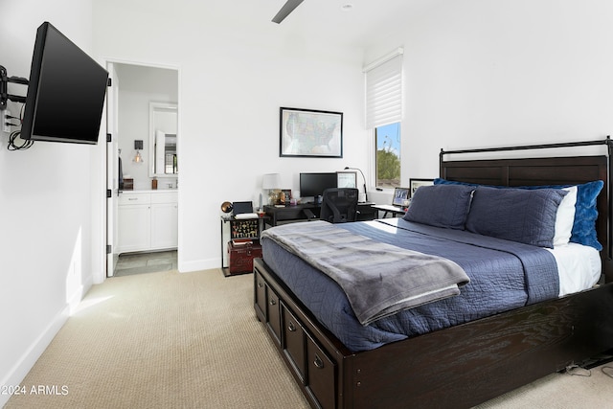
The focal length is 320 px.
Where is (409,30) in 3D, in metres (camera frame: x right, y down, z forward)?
(1.27, -2.15, 3.96)

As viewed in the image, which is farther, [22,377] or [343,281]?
[22,377]

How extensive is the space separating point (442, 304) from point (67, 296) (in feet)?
9.57

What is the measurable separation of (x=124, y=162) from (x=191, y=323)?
136 inches

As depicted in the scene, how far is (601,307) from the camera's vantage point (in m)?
1.97

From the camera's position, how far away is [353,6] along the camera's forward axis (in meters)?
3.60

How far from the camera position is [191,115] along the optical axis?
3889 mm

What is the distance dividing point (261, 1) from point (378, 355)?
11.9 feet

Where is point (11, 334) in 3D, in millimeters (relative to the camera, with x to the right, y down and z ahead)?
(-1634, 723, 1777)

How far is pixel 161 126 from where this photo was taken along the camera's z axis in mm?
5152

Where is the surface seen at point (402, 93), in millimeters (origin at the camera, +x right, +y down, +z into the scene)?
(1236, -1426, 4113)

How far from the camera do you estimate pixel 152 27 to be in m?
3.68

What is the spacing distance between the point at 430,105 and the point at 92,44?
3795mm

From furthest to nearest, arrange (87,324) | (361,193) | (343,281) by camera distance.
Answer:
(361,193) > (87,324) > (343,281)

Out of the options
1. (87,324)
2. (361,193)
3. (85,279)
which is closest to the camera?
(87,324)

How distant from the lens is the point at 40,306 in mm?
2154

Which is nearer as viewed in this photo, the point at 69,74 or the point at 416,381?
the point at 416,381

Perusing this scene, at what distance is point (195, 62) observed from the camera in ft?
12.8

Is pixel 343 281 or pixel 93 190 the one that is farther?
pixel 93 190

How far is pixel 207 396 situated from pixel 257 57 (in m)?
3.86

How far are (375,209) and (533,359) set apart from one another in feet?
9.04

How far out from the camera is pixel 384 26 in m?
4.07

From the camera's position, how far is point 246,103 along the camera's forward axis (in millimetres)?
4180
